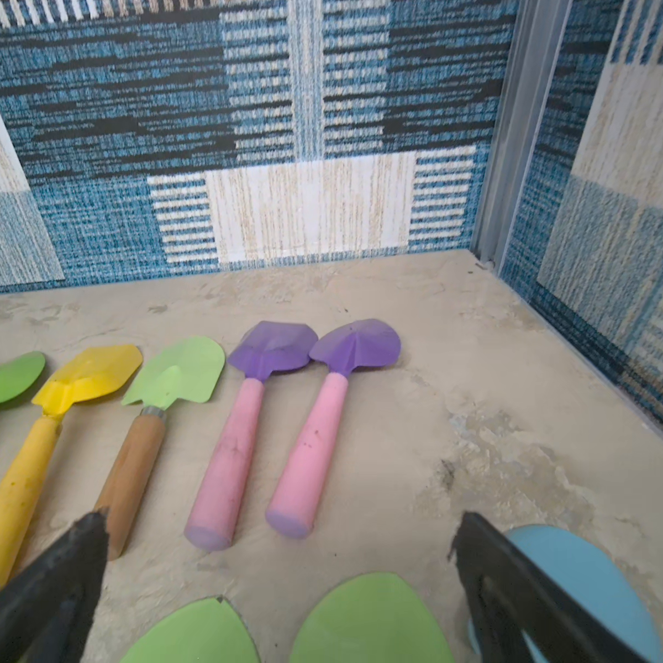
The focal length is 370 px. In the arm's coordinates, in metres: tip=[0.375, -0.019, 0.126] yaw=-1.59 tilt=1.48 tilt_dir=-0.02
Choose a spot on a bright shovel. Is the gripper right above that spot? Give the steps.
Bright shovel: at (98, 371)
Going straight down, the gripper lands: below the picture
Offset right in the picture ≈ -0.150 m
Offset up in the picture ≈ 0.174 m
Picture right, in the arm's axes = (cos(yaw), sin(yaw)) = (cos(-1.59), sin(-1.59)) = (-0.019, -1.000)
Picture up, in the arm's axes = (-sin(yaw), cos(yaw)) = (1.000, -0.019)
Move = offset right × picture right + offset up × picture up = -0.150 × (-0.019, -1.000) + 0.174 × (1.000, -0.019) = (0.177, 0.147) m
Goal = tip + move = (0.375, -0.019) + (0.177, 0.147) = (0.552, 0.128) m
Distance to move = √(0.177² + 0.147²) = 0.230 m
Lined up (within 0.02 m)? 0.230 ≥ 0.02, so no
